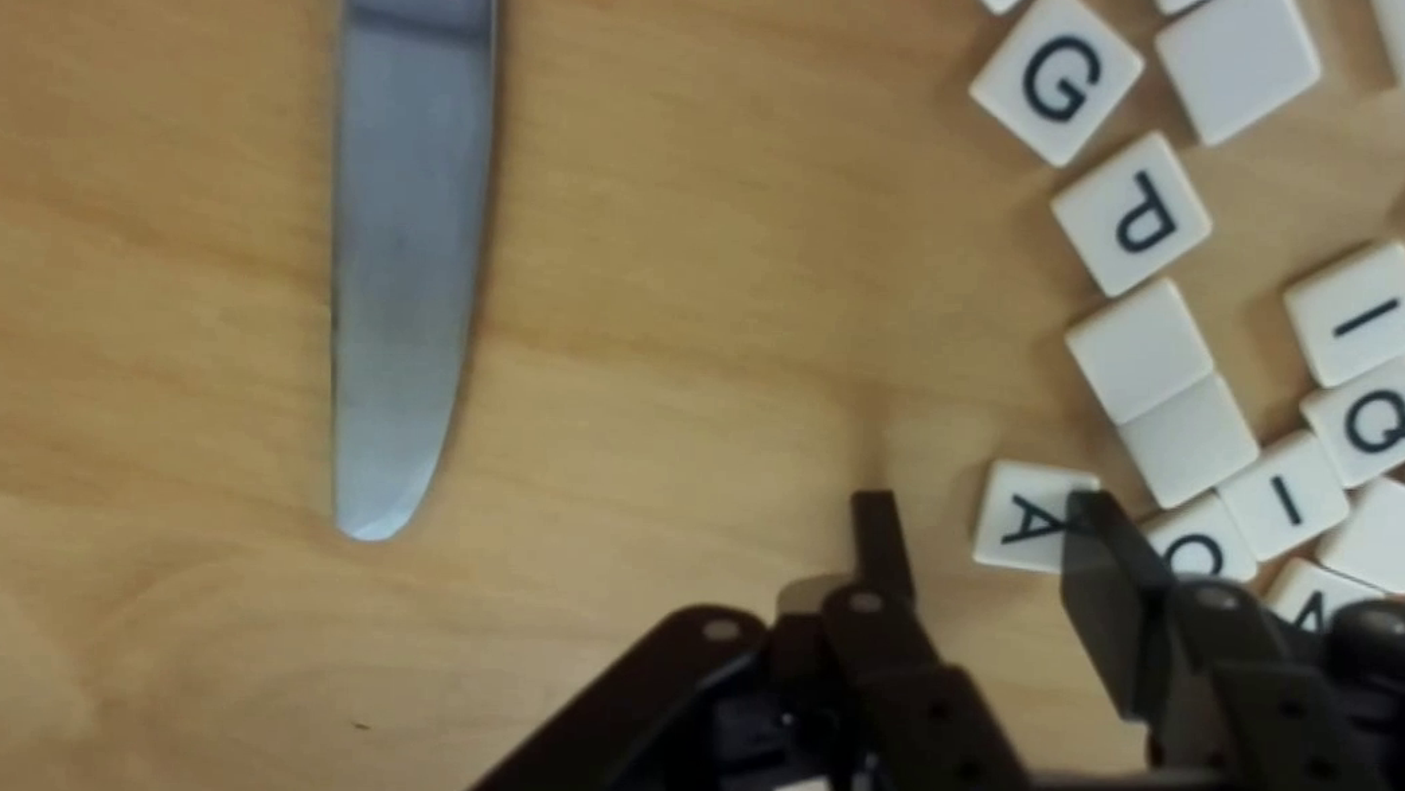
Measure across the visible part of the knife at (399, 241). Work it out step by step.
Physical size ≈ 2.3 cm
Endpoints: (332, 239), (485, 244)
Size in pixels = √((485 - 332)² + (244 - 239)²) = 153 px
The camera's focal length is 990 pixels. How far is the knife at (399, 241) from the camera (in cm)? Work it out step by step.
Distance = focal length × physical size / size in pixels = 990 × 2.3 / 153 = 14.9 cm
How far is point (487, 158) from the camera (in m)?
0.145
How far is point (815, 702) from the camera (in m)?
0.119
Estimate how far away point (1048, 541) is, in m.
0.172
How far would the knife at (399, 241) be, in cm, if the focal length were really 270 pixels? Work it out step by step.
Distance = focal length × physical size / size in pixels = 270 × 2.3 / 153 = 4.1 cm
